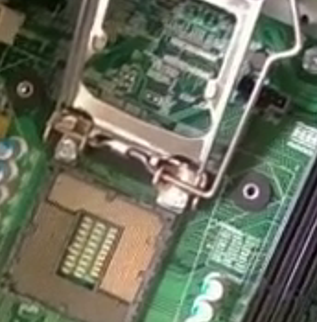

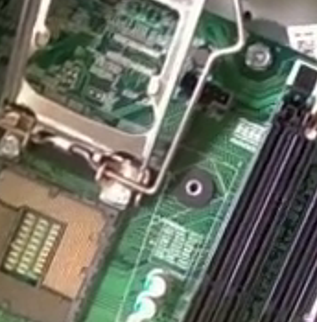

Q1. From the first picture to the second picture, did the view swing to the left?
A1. no

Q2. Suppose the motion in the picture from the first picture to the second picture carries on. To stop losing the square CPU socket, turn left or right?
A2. left

